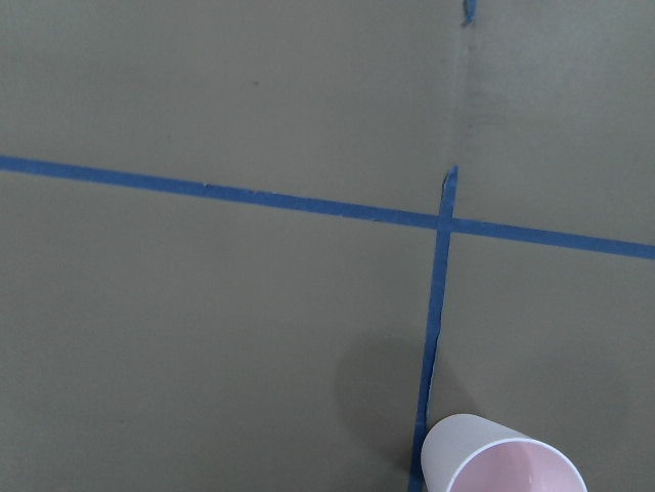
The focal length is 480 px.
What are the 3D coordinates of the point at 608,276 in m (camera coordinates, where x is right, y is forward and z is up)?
(0.196, 0.333, -0.019)

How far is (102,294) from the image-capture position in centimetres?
31.4

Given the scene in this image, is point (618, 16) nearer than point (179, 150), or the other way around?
point (179, 150)

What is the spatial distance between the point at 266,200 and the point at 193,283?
0.07 metres

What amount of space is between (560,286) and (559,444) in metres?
0.11

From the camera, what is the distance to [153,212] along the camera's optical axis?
0.32m

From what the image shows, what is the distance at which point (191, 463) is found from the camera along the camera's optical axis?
30.9 cm

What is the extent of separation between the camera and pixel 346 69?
13.15 inches

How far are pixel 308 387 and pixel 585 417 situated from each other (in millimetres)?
191

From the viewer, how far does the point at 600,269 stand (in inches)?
13.12

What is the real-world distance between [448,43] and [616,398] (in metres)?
0.27

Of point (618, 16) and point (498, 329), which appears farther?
point (618, 16)

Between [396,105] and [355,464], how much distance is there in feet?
0.81

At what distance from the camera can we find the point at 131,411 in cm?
31.0

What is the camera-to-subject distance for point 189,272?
0.32 m

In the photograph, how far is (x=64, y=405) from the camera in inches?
12.13

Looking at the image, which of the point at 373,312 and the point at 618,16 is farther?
the point at 618,16

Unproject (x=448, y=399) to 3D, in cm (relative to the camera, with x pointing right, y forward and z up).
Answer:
(8.1, 32.1, -10.1)

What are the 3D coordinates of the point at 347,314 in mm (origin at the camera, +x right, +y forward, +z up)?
(13, 322, -44)

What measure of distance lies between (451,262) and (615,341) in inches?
5.00

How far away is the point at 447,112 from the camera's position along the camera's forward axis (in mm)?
336
